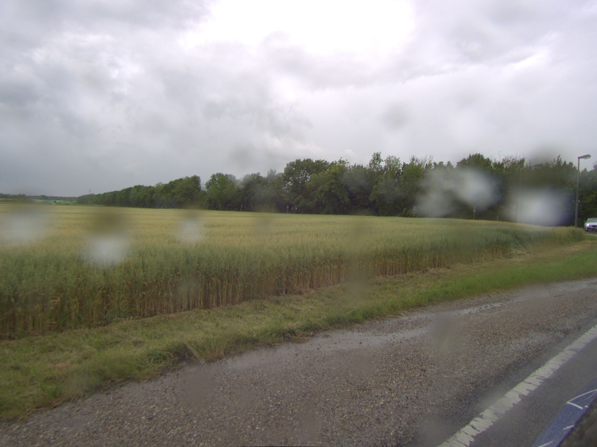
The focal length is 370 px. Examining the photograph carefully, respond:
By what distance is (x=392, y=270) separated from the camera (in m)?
11.1

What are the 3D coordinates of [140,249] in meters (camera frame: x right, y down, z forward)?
(-3.08, 0.49, 7.11)

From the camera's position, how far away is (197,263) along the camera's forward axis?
7.05m

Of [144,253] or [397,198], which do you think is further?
[397,198]

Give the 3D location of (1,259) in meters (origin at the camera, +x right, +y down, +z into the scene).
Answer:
(-4.49, 0.53, 5.40)

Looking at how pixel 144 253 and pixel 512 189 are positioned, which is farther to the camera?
pixel 512 189

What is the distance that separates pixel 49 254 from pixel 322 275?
5.75 metres

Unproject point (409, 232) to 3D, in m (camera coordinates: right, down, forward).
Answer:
(4.12, 0.32, 14.02)

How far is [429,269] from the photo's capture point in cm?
1185

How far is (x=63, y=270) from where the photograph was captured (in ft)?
18.1

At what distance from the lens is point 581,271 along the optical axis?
10.7 m

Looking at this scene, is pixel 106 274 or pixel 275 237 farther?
pixel 275 237

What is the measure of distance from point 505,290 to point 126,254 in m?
7.77

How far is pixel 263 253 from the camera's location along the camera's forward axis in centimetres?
827

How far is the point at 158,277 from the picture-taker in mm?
6262

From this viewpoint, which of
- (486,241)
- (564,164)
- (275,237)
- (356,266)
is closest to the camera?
(356,266)

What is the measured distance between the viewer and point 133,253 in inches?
263

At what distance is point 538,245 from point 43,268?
70.1 ft

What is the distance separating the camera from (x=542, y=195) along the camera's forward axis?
5973 cm

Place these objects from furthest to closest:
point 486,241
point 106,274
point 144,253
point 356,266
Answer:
point 486,241
point 356,266
point 144,253
point 106,274

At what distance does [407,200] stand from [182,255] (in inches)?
2897

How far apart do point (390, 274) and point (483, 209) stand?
63.2 m

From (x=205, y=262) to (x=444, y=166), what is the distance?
74.2 meters
